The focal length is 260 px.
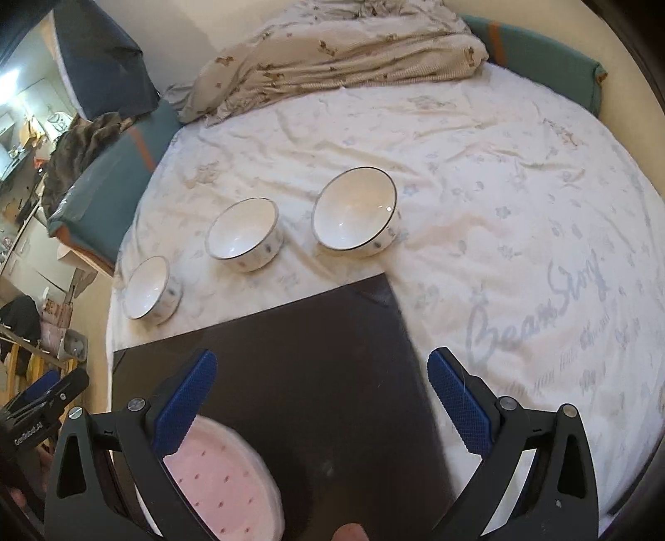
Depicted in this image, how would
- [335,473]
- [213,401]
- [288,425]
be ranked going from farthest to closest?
1. [213,401]
2. [288,425]
3. [335,473]

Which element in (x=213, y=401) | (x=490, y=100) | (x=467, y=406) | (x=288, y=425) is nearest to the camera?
(x=467, y=406)

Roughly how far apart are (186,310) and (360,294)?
259 millimetres

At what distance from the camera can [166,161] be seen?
71.9cm

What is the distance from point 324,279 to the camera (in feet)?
1.029

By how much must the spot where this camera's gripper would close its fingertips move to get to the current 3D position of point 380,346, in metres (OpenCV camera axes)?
(0.058, 0.034, 0.122)

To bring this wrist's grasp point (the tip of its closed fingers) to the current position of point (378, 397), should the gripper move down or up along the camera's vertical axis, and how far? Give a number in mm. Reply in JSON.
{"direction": "down", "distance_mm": 79}

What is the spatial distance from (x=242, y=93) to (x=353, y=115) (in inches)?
22.65

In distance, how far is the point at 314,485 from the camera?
0.189m

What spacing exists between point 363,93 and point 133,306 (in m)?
0.736

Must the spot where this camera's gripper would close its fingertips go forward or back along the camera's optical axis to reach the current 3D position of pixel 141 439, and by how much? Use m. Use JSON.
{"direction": "back", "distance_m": 0.083}

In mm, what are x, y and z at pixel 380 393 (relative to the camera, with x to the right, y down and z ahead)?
(56, 112, 225)

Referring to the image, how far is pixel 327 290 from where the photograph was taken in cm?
30.4

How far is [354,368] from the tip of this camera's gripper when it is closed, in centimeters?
13.3

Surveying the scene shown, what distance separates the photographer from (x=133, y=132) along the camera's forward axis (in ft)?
1.875

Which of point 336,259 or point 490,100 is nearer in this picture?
point 336,259

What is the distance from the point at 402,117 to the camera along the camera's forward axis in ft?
1.449

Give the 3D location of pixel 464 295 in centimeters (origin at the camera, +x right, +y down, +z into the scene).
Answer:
(14.8, 1.8, 23.7)

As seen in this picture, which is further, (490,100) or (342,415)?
(490,100)

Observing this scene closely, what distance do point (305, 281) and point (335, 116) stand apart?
0.431 meters

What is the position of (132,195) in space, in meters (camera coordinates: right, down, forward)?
(-0.553, -0.239, 0.569)

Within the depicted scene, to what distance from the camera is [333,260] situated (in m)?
0.324

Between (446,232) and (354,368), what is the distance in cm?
18.9

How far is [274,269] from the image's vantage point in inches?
13.57

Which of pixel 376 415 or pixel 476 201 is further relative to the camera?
pixel 476 201

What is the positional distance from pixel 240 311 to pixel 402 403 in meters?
0.225

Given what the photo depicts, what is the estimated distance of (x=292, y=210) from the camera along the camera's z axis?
1.280ft
